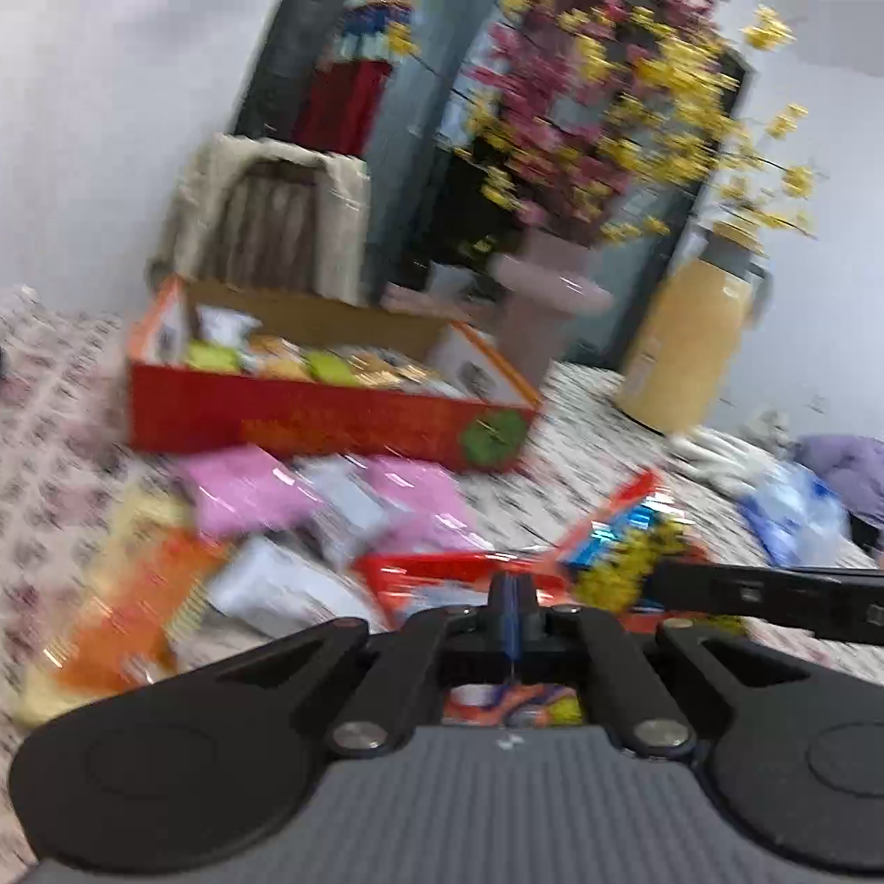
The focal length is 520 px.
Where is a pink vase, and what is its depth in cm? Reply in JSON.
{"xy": [546, 278], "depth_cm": 57.0}
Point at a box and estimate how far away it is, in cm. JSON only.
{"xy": [181, 409], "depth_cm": 28.9}
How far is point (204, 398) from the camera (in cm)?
29.3
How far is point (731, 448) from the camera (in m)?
0.633
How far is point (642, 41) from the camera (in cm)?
45.7
